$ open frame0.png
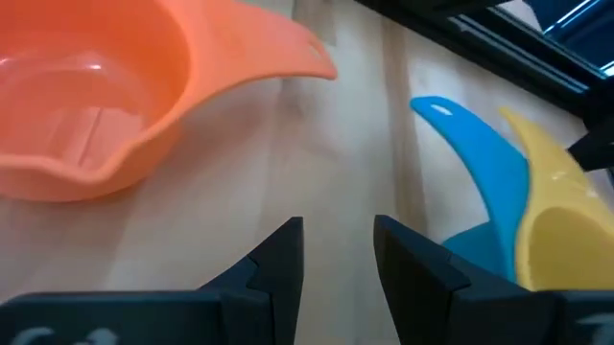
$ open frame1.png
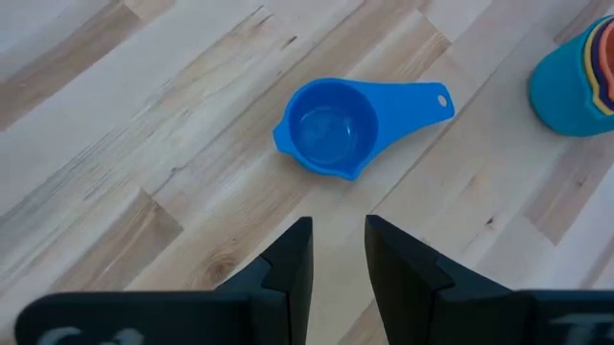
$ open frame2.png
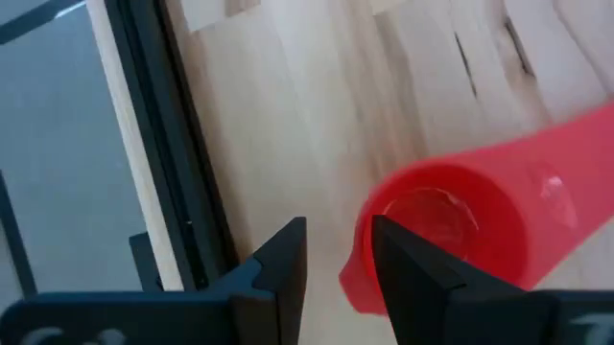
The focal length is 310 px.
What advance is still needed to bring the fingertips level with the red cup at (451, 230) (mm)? Around 13 mm to go.
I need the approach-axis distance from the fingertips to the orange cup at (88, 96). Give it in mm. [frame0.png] Estimated 18 mm.
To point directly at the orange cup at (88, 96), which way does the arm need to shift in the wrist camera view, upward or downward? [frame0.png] That's a move up.
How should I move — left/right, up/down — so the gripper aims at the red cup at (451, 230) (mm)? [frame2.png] Shift it 47 mm to the right and 8 mm down.
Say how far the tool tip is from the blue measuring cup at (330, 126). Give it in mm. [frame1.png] The fingertips are 135 mm from the blue measuring cup at (330, 126).
